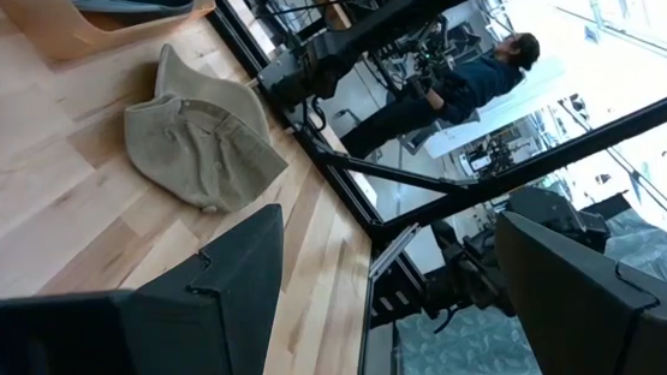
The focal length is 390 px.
How far ahead of the fingertips, along the approach axis, is the tan hat?
It's 34.7 centimetres.
lateral delta fingertips to the tan hat
Roughly 22.2 centimetres left.
